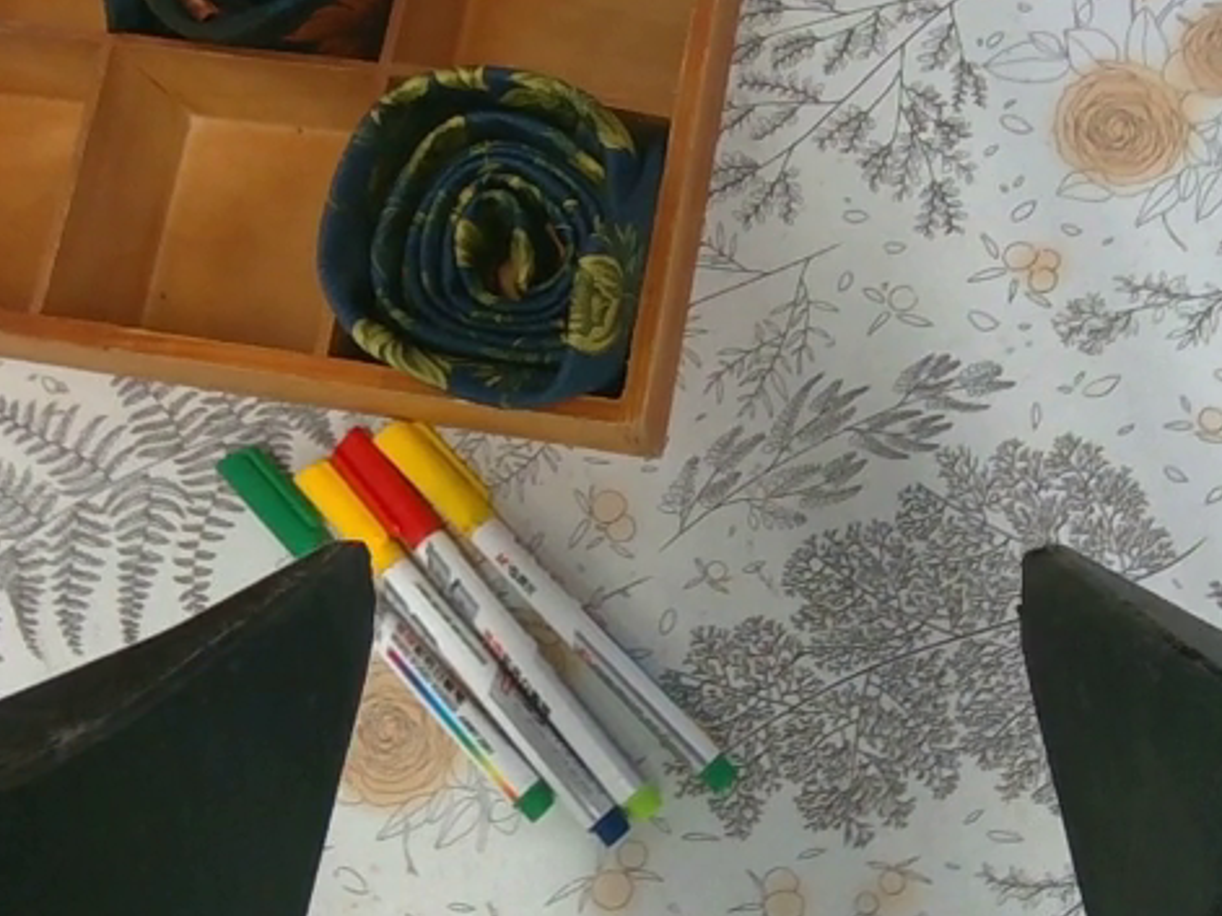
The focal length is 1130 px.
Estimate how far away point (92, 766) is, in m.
0.082
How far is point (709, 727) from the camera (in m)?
0.318
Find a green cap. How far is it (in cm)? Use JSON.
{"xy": [250, 468], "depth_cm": 33.3}
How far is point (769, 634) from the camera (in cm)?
32.1
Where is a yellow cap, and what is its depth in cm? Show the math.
Position in the image: (419, 450)
Edge pixels: (393, 423), (484, 523)
Size in pixels = √((484 − 393)² + (523 − 423)²) = 135 px
Real size ≈ 4.0 cm
Distance = focal length × real size / size in pixels = 1130 × 4.0 / 135 = 33.5 cm
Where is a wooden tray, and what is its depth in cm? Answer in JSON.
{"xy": [60, 260], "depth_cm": 31.0}
